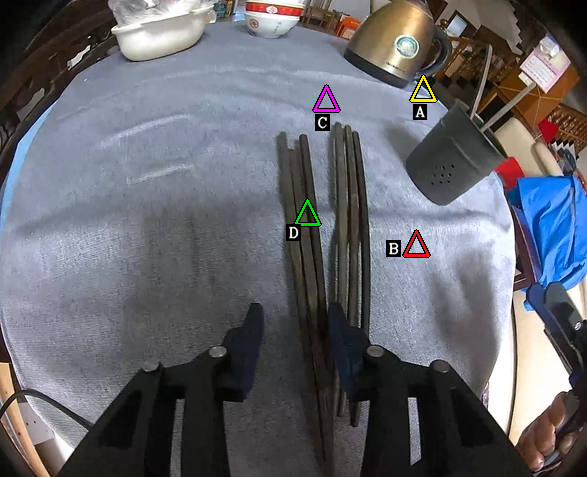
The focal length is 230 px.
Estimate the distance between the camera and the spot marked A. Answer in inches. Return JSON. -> {"estimate_in": 15.5}
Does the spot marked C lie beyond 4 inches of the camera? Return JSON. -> {"estimate": true}
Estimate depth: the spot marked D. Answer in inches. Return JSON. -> {"estimate_in": 6.2}
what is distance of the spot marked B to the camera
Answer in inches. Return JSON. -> {"estimate_in": 7.1}
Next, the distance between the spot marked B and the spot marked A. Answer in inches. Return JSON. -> {"estimate_in": 20.5}
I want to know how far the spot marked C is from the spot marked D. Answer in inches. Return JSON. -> {"estimate_in": 7.2}
